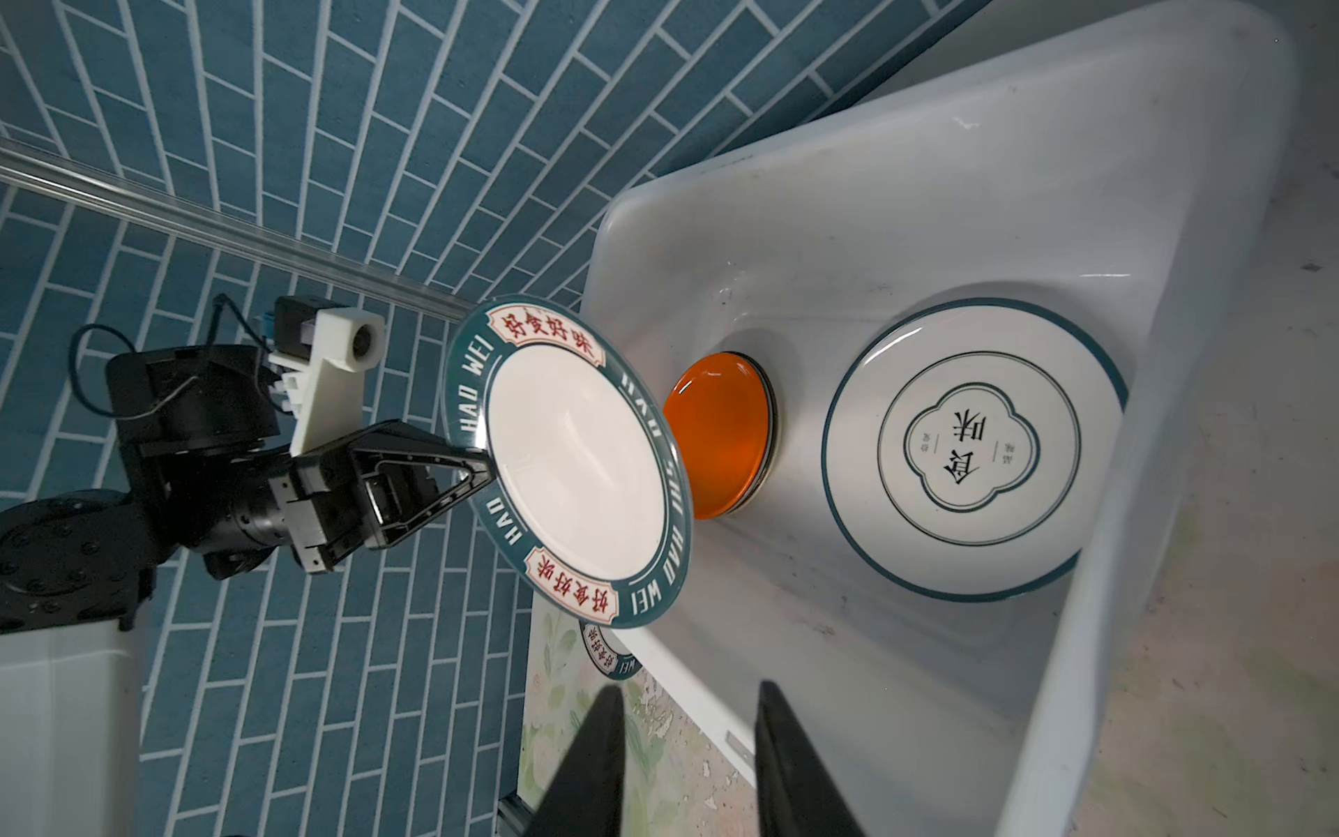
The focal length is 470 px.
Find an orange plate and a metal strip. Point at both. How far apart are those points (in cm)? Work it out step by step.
Orange plate: pixel (718, 405), depth ≈ 45.5 cm
Metal strip: pixel (127, 207), depth ≈ 56.2 cm
Difference across the image ≈ 73.3 cm
Depth difference = 56.2 − 45.5 = 10.7 cm
Straight-line distance = √(difference across the image² + depth difference²) = √(73.3² + 10.7²) = 74.1 cm
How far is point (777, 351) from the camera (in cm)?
44.6
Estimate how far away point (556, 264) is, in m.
0.705
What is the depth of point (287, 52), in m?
0.410
